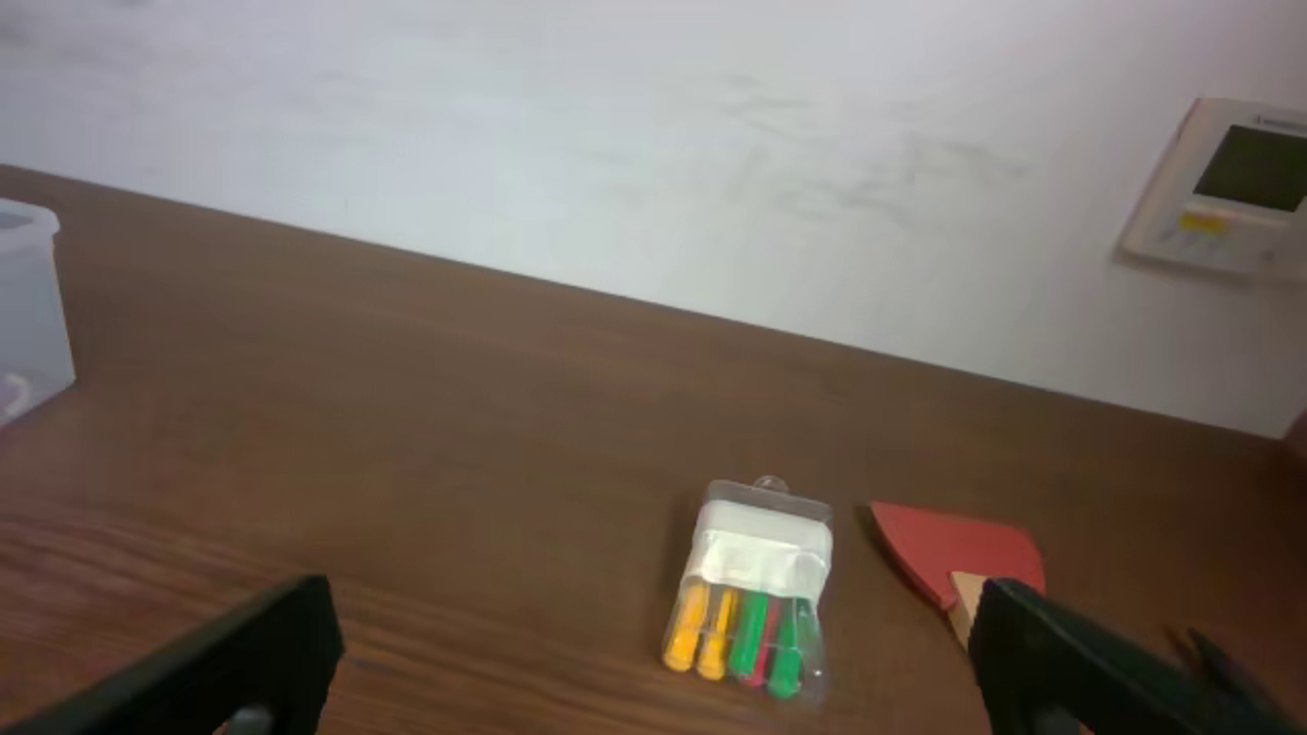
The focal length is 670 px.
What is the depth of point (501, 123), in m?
0.59
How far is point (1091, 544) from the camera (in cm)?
42.4
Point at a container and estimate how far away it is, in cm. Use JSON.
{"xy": [33, 335], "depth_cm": 34.2}
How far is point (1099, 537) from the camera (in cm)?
43.3
